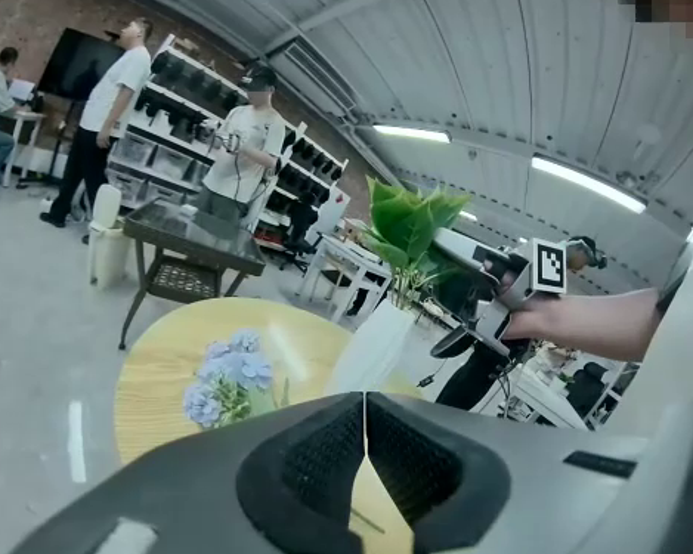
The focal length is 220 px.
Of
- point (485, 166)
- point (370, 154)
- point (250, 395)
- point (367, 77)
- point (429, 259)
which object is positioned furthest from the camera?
point (370, 154)

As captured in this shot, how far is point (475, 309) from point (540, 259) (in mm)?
104

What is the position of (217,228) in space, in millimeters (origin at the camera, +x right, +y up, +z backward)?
(-716, 273, -1150)

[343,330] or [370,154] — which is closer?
[343,330]

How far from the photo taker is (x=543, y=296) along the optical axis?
0.738ft

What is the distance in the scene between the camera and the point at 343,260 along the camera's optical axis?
235.7 cm

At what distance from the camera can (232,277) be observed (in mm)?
2221

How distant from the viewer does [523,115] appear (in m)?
1.578

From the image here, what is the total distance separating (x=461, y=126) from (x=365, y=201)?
9.248 ft

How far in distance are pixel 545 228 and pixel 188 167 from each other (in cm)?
552.1

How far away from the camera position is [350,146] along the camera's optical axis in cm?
412.0

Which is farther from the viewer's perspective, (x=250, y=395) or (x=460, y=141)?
(x=460, y=141)

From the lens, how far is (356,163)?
4.365 m

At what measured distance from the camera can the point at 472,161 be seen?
300.6 centimetres

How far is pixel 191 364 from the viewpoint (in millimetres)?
278

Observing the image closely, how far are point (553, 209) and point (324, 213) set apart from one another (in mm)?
3761

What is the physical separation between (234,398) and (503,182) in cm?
411.7

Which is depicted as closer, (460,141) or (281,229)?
(460,141)

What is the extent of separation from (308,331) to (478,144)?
2982 mm

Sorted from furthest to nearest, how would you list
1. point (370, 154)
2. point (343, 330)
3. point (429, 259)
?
point (370, 154), point (343, 330), point (429, 259)

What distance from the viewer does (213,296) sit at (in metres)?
1.156

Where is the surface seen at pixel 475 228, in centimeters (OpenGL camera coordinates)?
(292.4, 113.7, -460.9)

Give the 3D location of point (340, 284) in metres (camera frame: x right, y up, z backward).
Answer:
(-0.063, -0.077, -2.347)
